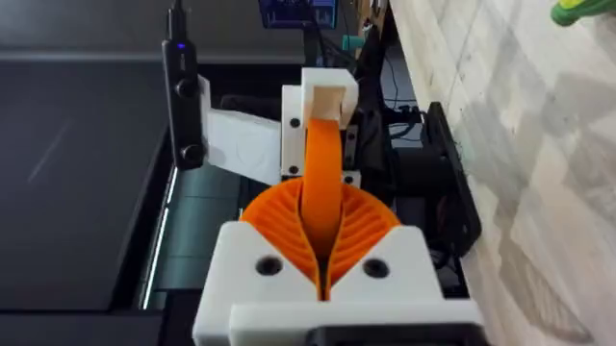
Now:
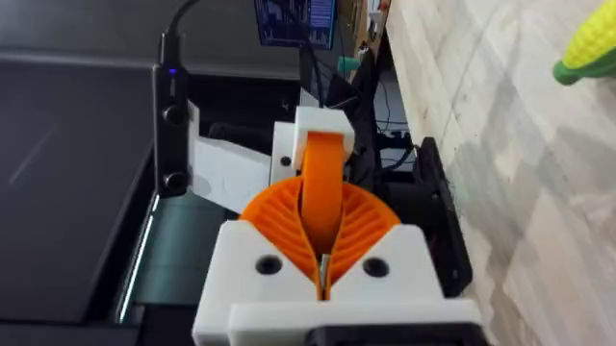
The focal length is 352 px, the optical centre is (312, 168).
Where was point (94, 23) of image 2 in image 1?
[98, 18]
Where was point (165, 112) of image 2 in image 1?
[177, 87]
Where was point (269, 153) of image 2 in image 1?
[278, 118]
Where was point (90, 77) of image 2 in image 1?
[98, 73]
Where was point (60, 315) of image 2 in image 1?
[87, 304]
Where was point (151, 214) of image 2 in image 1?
[166, 207]
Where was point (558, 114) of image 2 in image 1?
[559, 60]
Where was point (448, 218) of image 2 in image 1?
[456, 177]
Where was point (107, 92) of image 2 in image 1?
[115, 87]
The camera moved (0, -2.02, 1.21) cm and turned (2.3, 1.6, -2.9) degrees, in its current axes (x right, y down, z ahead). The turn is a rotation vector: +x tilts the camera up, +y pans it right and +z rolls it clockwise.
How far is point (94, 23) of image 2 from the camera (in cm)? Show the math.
In image 1: (98, 18)
Lens distortion: small
Corrected for the turn = (98, 18) rotated by (-2.3, -1.6, 2.9) degrees = (96, 21)
Shift in x = 96 - 94 = 2 px, too small to triangulate
Depth by eye ≈ 324.4 cm
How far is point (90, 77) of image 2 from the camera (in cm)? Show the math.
In image 1: (98, 73)
Lens distortion: small
Corrected for the turn = (98, 73) rotated by (-2.3, -1.6, 2.9) degrees = (91, 76)
Shift in x = 91 - 90 = 1 px, too small to triangulate
Depth by eye ≈ 344.5 cm
